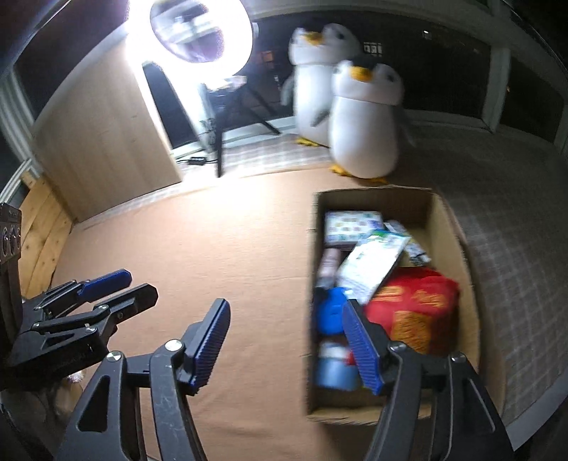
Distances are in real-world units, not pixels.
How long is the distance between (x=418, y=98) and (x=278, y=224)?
1.696 ft

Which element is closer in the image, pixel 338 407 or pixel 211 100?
pixel 338 407

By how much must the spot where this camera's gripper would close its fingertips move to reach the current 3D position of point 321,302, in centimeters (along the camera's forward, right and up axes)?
(7.8, 3.5, -2.1)

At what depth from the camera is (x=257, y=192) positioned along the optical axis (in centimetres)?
38.7

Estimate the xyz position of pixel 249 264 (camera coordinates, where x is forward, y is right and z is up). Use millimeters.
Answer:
(305, -50, -29)

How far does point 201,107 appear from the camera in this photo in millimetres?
417

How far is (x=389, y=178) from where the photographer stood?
1.110 ft

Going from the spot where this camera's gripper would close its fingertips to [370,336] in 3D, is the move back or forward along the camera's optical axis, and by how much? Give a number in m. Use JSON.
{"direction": "back", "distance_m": 0.050}

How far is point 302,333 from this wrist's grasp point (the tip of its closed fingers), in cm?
12.8

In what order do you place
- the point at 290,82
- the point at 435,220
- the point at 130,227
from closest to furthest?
the point at 435,220
the point at 290,82
the point at 130,227

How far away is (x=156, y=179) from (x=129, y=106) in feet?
0.667

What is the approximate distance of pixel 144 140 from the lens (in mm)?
379

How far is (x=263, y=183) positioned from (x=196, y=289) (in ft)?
0.733

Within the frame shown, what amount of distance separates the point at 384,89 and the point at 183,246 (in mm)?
394

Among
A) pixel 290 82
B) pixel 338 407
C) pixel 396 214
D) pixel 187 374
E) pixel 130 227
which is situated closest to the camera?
pixel 187 374

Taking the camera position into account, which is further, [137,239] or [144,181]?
[144,181]

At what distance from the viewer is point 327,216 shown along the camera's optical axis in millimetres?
274

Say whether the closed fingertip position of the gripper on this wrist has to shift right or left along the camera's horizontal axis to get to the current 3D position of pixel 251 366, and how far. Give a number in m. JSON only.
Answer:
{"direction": "left", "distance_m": 0.040}

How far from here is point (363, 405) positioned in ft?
0.561

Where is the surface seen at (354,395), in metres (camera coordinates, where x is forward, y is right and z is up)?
(0.180, 0.072, -0.158)

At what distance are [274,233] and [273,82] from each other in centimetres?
37.6

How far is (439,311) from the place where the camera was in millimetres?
152

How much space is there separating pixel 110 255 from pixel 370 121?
0.577m

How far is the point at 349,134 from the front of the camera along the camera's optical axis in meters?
0.281

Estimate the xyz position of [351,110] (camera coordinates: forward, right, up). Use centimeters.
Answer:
(25.3, 9.2, 18.3)

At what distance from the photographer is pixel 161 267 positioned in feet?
1.102

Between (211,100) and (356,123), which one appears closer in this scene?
(356,123)
